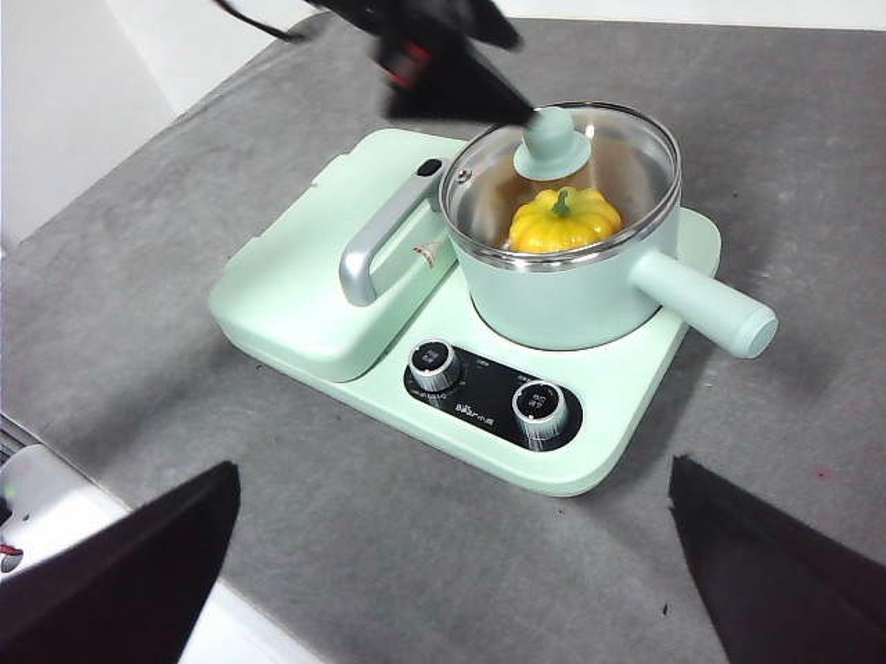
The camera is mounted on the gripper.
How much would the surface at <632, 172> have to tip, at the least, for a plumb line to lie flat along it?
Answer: about 25 deg
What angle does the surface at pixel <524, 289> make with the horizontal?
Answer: about 90 deg
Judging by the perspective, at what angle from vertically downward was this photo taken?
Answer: about 42 deg
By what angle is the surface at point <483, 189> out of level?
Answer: about 60 deg
